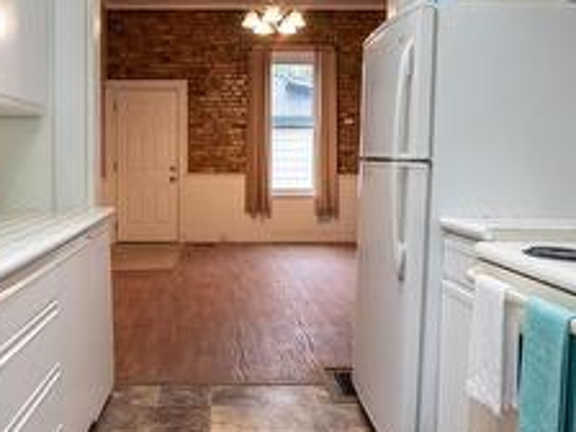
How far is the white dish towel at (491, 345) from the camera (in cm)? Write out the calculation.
Opposite edges: (496, 278), (490, 412)
Real size ≈ 32.1 cm
Size in the image = √((496 - 490)² + (412 - 278)²) = 134 px
Focal length ≈ 610 px
Depth = focal length · real size / size in the image = 610 · 32.1 / 134 = 146.1 cm
